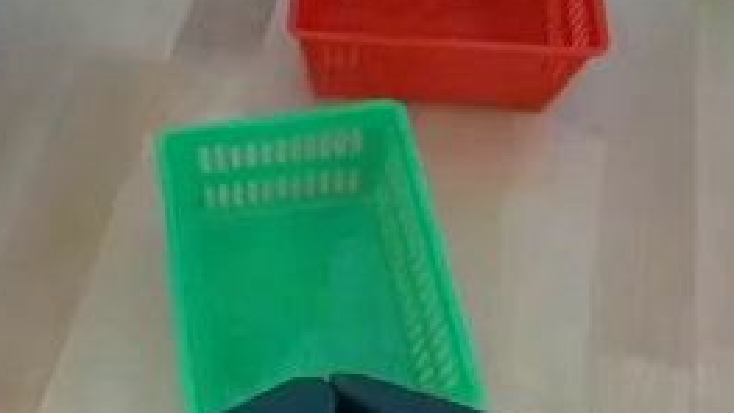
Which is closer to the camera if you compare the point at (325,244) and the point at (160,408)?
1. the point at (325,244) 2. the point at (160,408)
2
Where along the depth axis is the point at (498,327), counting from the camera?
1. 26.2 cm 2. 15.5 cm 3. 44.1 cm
3
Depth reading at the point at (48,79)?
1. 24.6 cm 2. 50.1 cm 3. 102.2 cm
2
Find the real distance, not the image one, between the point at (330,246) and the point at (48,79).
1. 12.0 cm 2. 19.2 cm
2
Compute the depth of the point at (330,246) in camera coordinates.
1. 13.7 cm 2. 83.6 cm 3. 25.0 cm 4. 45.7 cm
4
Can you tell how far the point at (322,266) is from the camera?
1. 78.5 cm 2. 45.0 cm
2
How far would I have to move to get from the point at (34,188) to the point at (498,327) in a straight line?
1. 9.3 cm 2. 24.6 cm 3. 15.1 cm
2
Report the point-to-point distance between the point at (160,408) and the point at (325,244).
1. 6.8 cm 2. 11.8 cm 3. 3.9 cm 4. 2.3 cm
2
